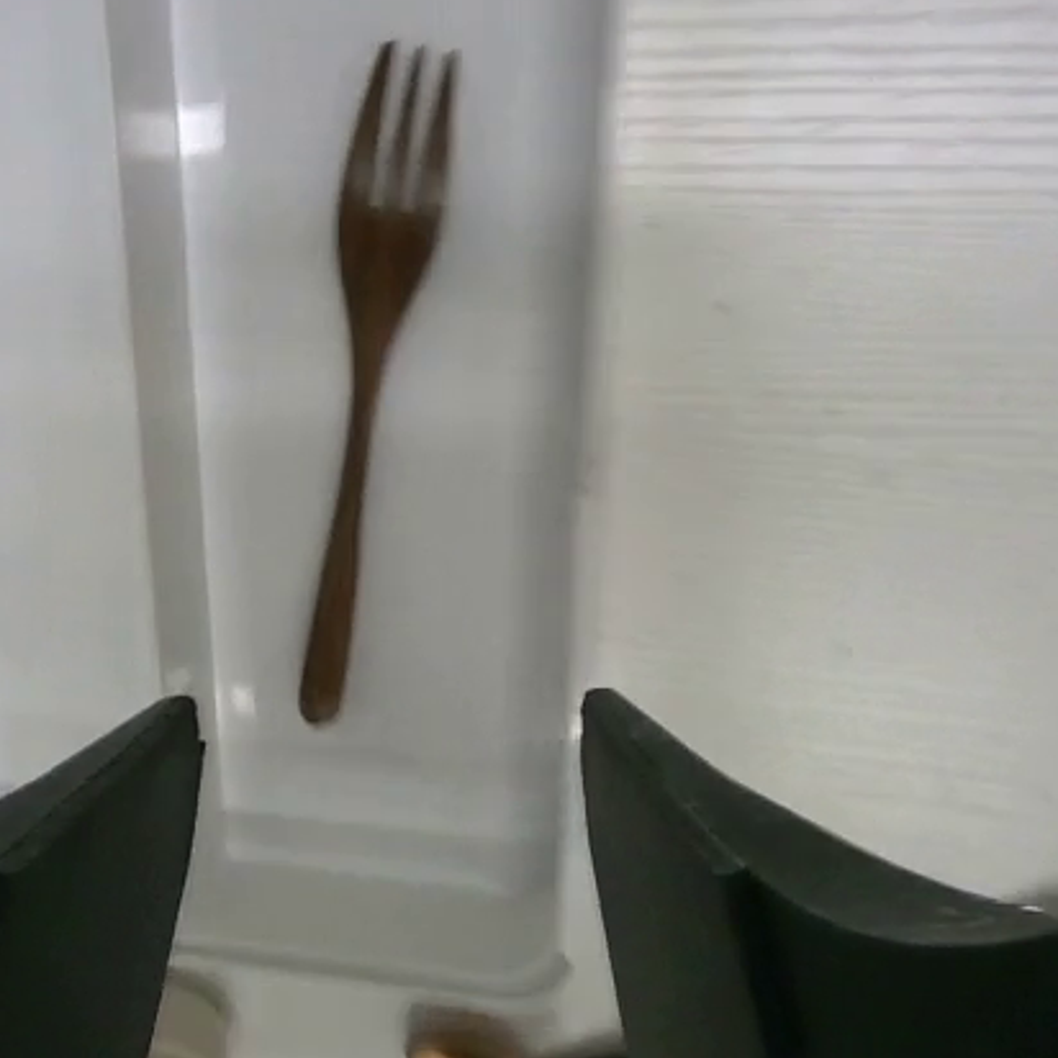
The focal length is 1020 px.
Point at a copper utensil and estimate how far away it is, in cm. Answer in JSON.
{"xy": [389, 214], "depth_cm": 22.5}
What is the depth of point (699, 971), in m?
0.081
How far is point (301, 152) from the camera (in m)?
0.229
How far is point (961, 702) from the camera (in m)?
0.249
